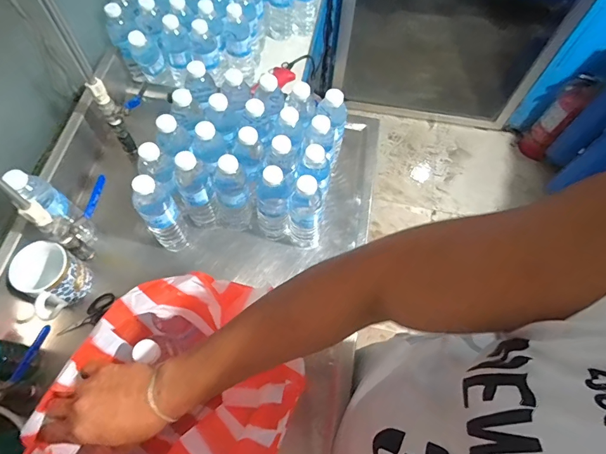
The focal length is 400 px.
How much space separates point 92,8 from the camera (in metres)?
0.81

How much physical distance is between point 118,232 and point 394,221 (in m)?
1.25

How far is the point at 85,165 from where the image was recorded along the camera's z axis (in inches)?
32.69

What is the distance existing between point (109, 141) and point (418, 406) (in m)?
0.79

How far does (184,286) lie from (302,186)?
0.24 metres

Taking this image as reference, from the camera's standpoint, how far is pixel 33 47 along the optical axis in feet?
2.41

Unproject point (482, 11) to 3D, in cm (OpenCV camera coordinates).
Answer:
(100.1, -120.6, 221.4)

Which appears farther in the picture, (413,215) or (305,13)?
(413,215)

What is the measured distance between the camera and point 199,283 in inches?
19.95

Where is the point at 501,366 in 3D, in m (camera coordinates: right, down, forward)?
(0.136, 0.096, 0.272)

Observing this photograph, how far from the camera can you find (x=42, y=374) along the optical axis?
67.2cm

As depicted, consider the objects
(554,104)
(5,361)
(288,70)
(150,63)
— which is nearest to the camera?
(5,361)

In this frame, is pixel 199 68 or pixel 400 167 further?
pixel 400 167

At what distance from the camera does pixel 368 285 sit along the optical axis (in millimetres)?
360

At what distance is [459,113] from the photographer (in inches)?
78.18

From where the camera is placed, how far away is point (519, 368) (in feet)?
0.84

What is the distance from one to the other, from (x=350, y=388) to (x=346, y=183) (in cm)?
42.3

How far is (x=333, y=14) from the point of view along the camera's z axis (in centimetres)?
163.6

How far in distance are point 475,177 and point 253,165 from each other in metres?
1.44

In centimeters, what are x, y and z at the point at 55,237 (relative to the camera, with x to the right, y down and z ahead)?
(-40.6, 1.7, 64.9)

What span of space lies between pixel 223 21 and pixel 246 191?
0.43 metres

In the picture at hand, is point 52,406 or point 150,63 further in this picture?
point 150,63

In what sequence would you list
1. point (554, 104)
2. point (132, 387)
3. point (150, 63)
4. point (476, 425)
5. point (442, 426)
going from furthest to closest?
point (554, 104), point (150, 63), point (132, 387), point (442, 426), point (476, 425)
